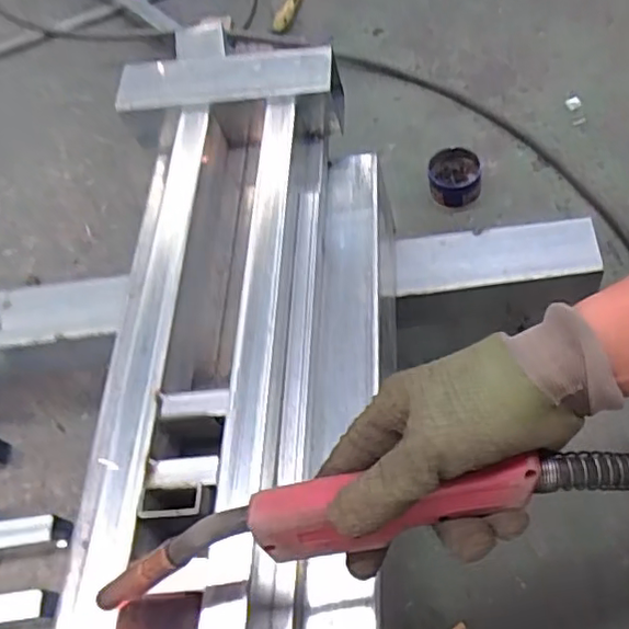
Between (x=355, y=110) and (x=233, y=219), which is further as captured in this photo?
(x=355, y=110)

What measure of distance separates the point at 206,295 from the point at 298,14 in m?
0.84

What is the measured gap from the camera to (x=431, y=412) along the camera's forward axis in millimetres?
309

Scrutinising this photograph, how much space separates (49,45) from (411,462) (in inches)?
45.33

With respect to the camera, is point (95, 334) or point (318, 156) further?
point (95, 334)

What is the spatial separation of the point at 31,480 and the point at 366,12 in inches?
36.28

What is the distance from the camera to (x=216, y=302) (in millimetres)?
591

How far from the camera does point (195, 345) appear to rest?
564 millimetres

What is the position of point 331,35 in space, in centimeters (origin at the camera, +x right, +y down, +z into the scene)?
(4.5, -49.4, 120.1)

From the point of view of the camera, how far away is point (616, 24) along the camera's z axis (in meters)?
1.07

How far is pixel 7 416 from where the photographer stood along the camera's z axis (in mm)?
947

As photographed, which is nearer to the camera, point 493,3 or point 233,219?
point 233,219

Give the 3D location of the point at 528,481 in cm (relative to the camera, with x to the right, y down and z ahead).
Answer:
(11.1, 8.6, 31.7)

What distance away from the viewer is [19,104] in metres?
1.27

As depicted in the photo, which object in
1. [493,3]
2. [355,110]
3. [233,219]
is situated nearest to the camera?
[233,219]

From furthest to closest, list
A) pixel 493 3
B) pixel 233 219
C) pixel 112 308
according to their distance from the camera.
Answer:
pixel 493 3 → pixel 112 308 → pixel 233 219

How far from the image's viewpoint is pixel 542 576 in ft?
2.25

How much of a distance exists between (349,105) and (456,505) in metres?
0.88

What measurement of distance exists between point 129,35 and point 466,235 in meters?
0.74

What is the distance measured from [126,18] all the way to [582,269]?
36.06 inches

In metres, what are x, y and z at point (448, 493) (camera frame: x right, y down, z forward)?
(0.071, 0.092, 0.324)

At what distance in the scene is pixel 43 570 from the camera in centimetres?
85.8

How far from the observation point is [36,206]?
45.36 inches
